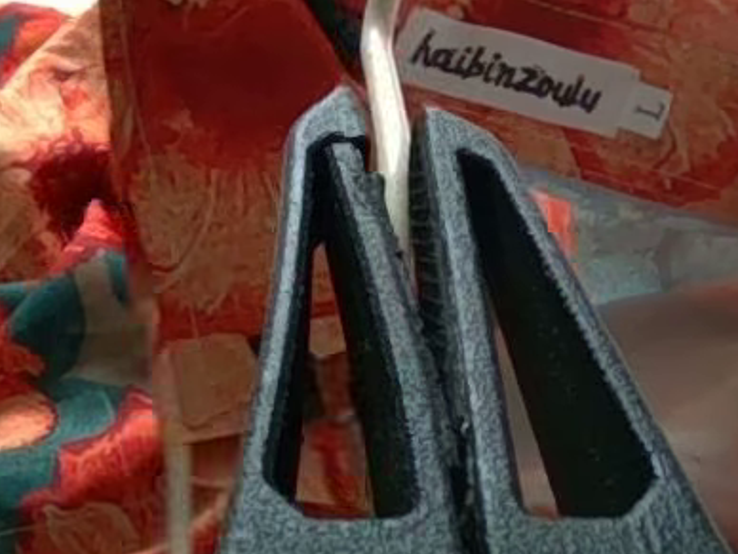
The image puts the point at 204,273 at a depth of 22.4 cm.
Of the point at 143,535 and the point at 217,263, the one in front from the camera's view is the point at 217,263.
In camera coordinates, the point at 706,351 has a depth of 28.8 cm.
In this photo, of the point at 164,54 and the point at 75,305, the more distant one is the point at 75,305.
